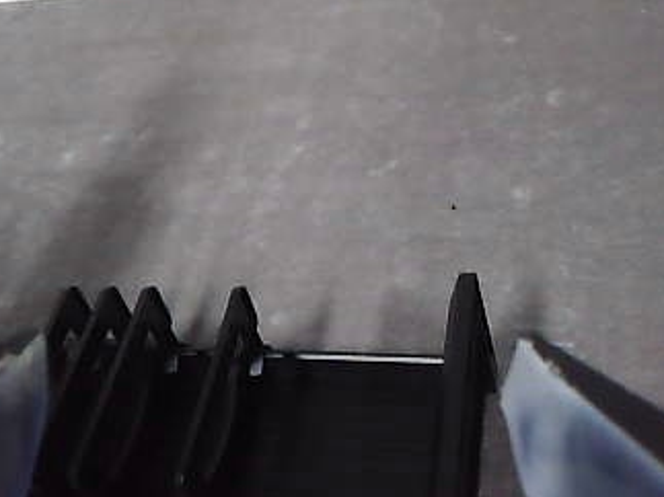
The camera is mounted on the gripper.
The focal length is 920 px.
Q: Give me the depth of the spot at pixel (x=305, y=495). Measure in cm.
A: 44.7
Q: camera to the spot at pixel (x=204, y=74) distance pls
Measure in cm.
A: 70.5
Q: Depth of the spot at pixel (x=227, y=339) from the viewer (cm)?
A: 43.0
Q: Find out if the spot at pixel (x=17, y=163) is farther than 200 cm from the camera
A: no
